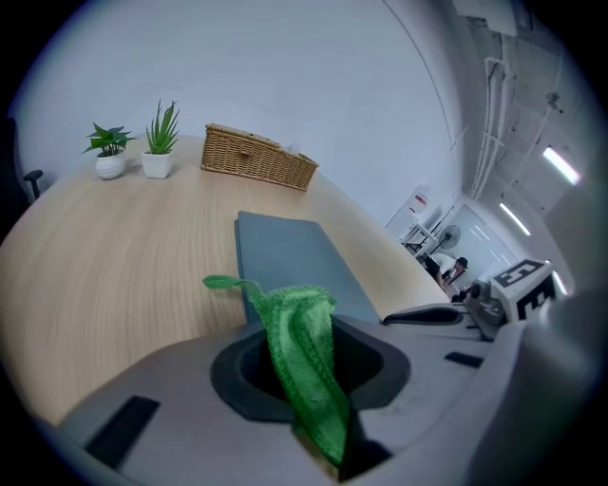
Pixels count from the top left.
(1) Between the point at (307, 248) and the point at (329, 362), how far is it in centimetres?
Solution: ~14.6 cm
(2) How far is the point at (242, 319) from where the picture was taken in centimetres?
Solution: ~10.8 cm
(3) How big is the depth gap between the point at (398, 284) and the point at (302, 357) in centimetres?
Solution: ~19.8 cm
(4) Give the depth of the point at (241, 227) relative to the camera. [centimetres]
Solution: ~17.3 cm
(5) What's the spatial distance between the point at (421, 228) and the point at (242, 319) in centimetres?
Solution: ~325.5 cm
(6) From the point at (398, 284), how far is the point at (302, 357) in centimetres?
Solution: ~28.4 cm
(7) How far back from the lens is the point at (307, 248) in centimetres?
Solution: ~20.1 cm
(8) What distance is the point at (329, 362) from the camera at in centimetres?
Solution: ~7.2 cm
